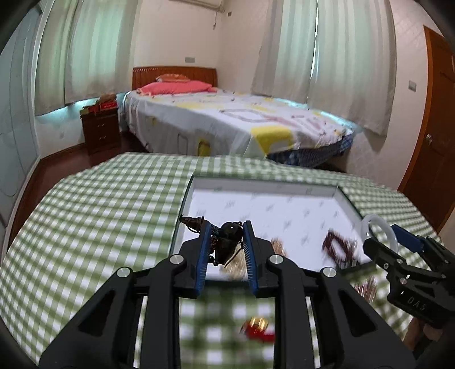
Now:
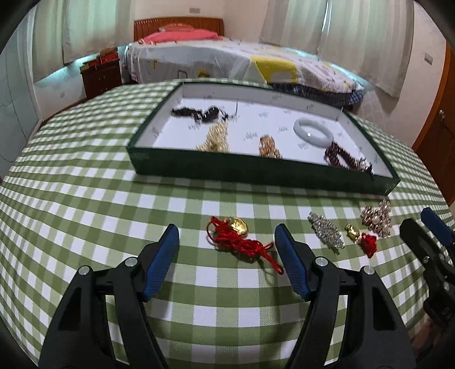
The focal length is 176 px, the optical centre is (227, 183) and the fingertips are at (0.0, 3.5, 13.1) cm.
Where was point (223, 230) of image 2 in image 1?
[251, 330]
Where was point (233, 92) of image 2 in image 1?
[240, 185]
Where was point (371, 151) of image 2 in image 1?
[362, 228]
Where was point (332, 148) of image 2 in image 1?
[328, 239]
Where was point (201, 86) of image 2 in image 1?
[211, 180]
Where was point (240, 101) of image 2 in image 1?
[247, 193]
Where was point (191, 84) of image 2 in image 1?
[201, 178]
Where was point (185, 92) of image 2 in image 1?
[196, 184]
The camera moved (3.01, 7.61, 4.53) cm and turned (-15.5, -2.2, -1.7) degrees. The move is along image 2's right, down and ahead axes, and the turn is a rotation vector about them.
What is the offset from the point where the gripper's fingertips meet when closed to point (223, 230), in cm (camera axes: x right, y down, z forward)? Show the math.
Same point in image 1: (251, 330)
Lens distortion: too large to triangulate
Estimated depth ≈ 11.7 cm
Right of the camera = (x − centre x) × depth / focal length = (223 − 227) × 11.7 / 176 = -0.3 cm
Down from the camera = (y − centre y) × depth / focal length = (230 − 183) × 11.7 / 176 = 3.1 cm
From the fingertips = (right, down, depth) − fingertips = (-0.3, 3.1, 11.7) − (0.0, 3.5, 13.1) = (-0.3, -0.4, -1.4) cm
Between the fingers? yes
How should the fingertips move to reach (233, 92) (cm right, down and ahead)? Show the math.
Same point in image 1: (240, 185)
Lens distortion: too large to triangulate
Estimated depth ≈ 28.3 cm
Right of the camera ≈ 1.0 cm
Down from the camera ≈ -16.4 cm
From the fingertips = (right, down, depth) − fingertips = (1.0, -16.4, 28.3) − (0.0, 3.5, 13.1) = (1.0, -19.9, 15.2) cm
Between the fingers? no
